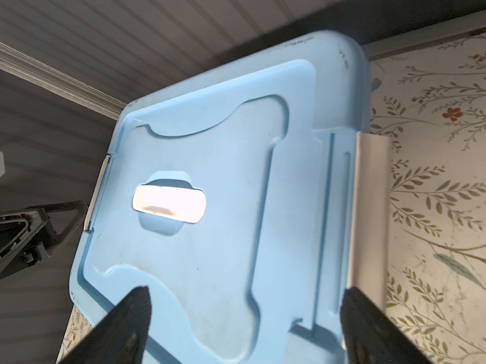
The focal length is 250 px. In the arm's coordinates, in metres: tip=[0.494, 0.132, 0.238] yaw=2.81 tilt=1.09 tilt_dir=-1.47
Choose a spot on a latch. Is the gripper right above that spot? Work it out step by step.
Latch: at (368, 211)
Spot straight below the gripper: (299, 297)
Gap right in the image: about 0.039 m
Gap up in the image: about 0.036 m
Image right, in the arm's axes = (cos(yaw), sin(yaw)) = (cos(2.81), sin(2.81)) = (-0.946, 0.326)
Image up, in the arm's axes = (-sin(yaw), cos(yaw)) = (-0.326, -0.946)
Move = gap right * image right + gap up * image up = 0.039 * (-0.946, 0.326) + 0.036 * (-0.326, -0.946) = (-0.049, -0.021) m
Target = tip + move = (0.494, 0.132) + (-0.049, -0.021) = (0.445, 0.111) m
Length of the move = sqrt((-0.049)^2 + (-0.021)^2) = 0.053 m
Lined up (within 0.02 m)? 0.053 >= 0.02, so no
